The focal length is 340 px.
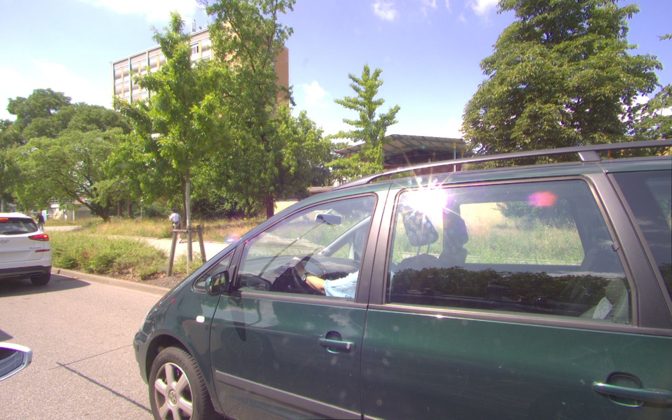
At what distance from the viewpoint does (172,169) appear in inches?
307

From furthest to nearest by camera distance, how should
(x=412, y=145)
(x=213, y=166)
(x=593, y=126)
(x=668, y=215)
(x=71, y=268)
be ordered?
(x=412, y=145) > (x=213, y=166) > (x=593, y=126) > (x=71, y=268) > (x=668, y=215)

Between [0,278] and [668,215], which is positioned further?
[0,278]

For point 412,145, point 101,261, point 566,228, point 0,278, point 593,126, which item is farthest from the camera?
point 412,145

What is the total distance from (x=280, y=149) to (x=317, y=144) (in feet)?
14.3

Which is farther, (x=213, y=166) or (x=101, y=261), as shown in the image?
(x=213, y=166)

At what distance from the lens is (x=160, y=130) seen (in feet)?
23.3

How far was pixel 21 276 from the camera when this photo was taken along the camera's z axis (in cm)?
735

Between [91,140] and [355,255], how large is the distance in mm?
31183

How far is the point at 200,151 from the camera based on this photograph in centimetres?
812

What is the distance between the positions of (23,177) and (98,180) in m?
15.0

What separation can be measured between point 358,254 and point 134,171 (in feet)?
61.9

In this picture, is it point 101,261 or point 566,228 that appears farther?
point 101,261

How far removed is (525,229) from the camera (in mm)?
1330

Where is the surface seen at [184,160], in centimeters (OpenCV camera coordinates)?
(-341, -121, 771)

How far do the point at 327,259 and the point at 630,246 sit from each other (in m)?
2.53

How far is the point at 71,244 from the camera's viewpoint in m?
10.2

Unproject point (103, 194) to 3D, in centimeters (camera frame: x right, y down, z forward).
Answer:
(-1774, -159, 2620)

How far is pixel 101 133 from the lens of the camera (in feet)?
95.7

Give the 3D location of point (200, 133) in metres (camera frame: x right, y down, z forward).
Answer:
(-2.83, -1.64, 7.13)

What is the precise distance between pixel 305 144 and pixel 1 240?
11942 millimetres

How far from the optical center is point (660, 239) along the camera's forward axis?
114 centimetres

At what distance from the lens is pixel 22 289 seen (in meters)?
7.36
